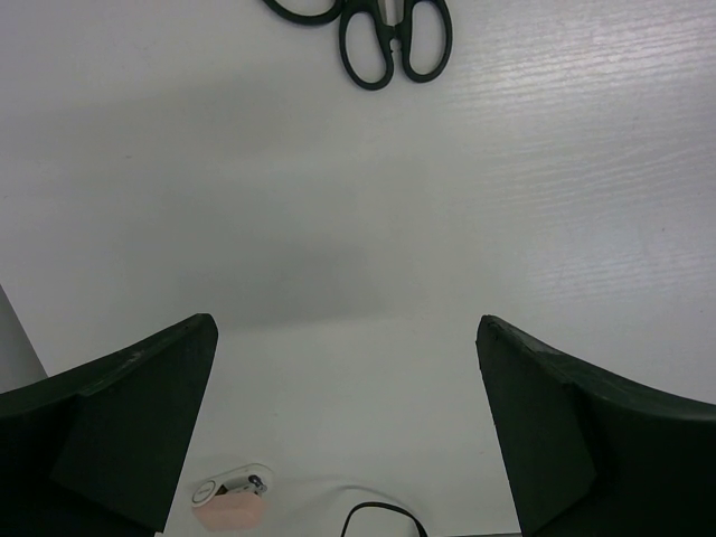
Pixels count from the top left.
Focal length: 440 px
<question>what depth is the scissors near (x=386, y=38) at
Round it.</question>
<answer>Around 9 in</answer>
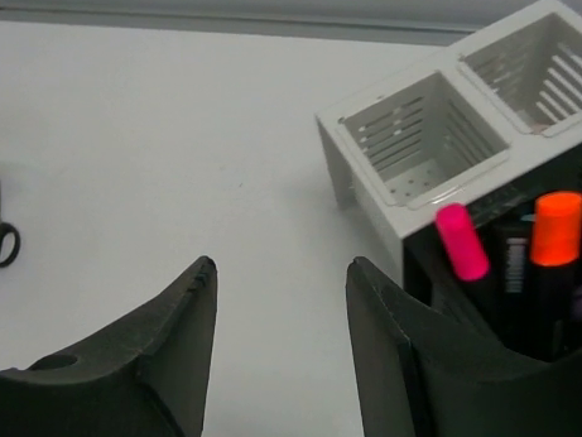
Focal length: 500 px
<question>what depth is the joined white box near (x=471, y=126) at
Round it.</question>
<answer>Around 13 in</answer>
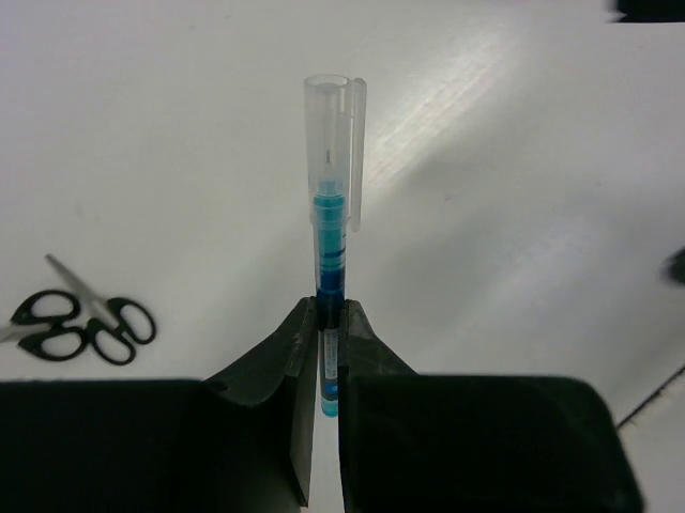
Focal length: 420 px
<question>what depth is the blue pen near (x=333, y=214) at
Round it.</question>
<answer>Around 5 in</answer>
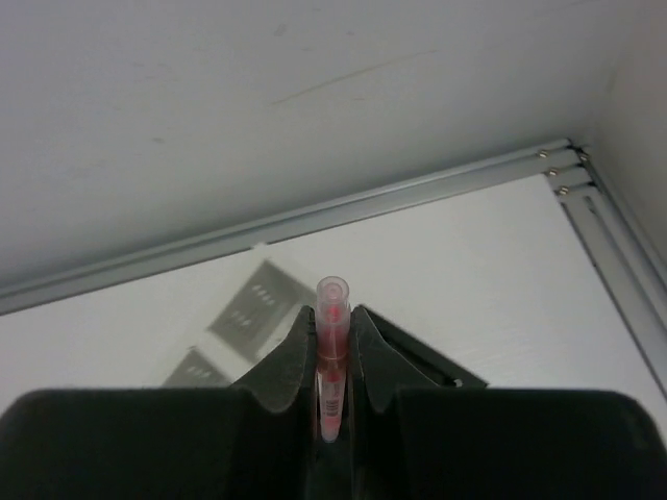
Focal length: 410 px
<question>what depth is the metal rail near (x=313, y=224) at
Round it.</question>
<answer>Around 20 in</answer>
